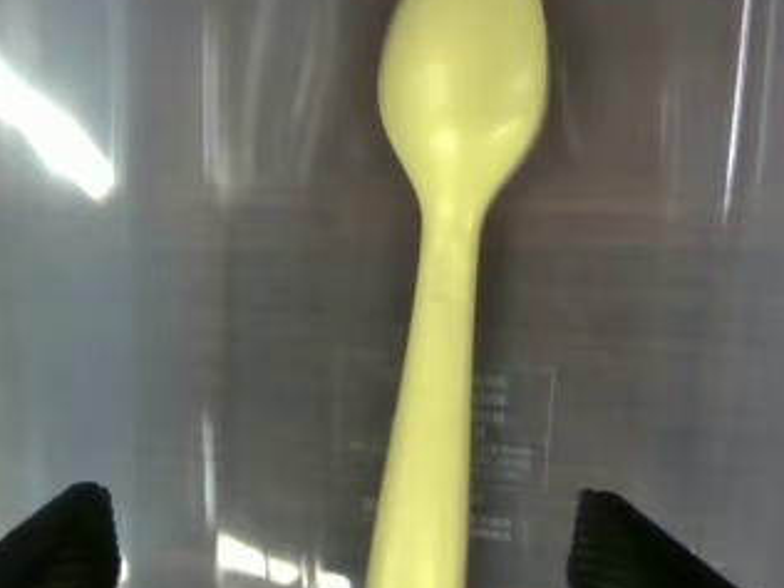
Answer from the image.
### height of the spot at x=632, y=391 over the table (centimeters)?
0.0 centimeters

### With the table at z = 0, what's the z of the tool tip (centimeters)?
9.1 centimeters

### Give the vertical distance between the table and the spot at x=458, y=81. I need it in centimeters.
2.7 centimeters

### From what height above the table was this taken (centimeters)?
17.8 centimeters

